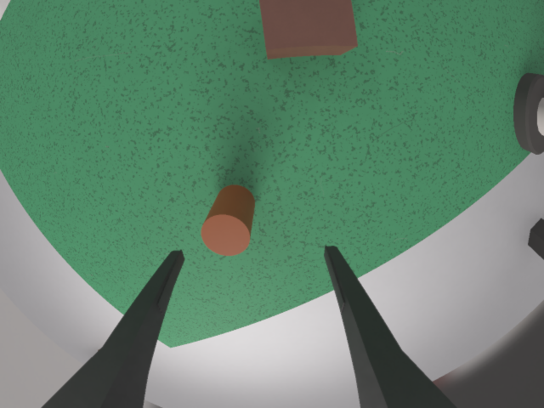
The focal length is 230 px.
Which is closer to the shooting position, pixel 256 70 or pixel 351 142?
pixel 256 70

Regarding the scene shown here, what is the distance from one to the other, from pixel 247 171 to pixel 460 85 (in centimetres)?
19.1

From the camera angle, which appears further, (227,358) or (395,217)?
(227,358)

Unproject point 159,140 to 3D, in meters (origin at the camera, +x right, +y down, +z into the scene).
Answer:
(-0.084, -0.047, 0.156)

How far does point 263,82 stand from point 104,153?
0.14 m

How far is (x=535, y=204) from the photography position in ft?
2.98

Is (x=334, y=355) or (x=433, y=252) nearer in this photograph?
(x=433, y=252)

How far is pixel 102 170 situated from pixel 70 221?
0.09 meters

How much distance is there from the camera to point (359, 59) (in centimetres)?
12.9

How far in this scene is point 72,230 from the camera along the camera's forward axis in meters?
0.20

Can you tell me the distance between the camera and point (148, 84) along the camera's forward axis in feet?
0.45

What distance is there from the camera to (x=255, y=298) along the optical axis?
22.9 centimetres

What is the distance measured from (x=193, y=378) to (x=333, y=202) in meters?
2.58

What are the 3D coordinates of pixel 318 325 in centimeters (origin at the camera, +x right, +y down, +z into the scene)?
(28.8, 75.3, 129.7)

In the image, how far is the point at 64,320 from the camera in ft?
5.13

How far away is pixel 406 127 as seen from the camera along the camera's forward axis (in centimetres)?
14.9

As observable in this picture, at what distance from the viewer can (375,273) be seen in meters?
1.10
